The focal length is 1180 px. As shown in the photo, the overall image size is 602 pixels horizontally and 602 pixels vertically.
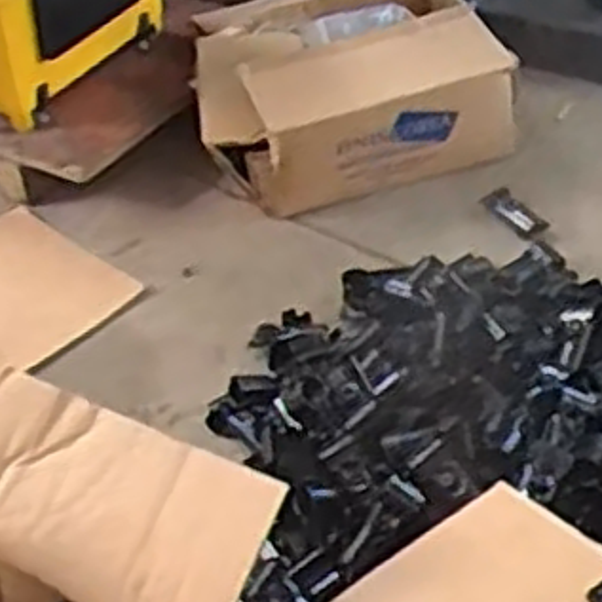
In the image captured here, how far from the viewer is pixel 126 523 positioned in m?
0.868

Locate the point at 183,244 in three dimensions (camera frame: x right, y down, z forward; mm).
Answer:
(-138, -67, 1381)

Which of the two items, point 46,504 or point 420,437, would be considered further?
point 420,437

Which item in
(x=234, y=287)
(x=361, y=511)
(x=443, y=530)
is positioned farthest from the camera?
(x=234, y=287)

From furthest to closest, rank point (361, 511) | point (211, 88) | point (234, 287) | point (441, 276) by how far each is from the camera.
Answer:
point (211, 88) → point (234, 287) → point (441, 276) → point (361, 511)

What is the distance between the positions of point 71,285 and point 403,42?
19.17 inches

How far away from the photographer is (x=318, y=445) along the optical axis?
104.3 cm

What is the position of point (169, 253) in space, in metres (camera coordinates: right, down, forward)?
(-0.152, -0.055, 1.370)

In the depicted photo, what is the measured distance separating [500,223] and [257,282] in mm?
294

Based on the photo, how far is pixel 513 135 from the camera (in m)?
1.436

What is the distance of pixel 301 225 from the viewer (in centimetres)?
137.4

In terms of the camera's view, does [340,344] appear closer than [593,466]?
No

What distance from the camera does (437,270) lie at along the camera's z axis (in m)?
1.166

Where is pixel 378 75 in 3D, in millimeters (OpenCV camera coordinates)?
(91, -263, 1361)

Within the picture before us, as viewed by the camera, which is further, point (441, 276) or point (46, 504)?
point (441, 276)

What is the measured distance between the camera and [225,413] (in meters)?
1.147

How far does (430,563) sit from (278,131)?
597 mm

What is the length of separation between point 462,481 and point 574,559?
0.459ft

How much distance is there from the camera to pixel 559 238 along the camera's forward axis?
132.6 cm

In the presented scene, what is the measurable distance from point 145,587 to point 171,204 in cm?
69.9

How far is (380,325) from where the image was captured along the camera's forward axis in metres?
1.170

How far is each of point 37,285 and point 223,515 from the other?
1.930 ft

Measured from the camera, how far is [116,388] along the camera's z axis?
121.5 centimetres
